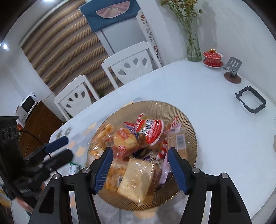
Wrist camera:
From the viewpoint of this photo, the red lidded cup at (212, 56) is 347 mm away.
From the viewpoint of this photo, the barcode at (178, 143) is 188 mm away.
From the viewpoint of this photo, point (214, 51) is 336 mm away.
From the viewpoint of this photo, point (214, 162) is 194 mm away.
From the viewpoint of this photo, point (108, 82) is 1683 mm away.
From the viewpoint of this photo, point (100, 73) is 1547 mm away.
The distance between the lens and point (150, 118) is 294 mm.
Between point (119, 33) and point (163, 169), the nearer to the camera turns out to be point (163, 169).
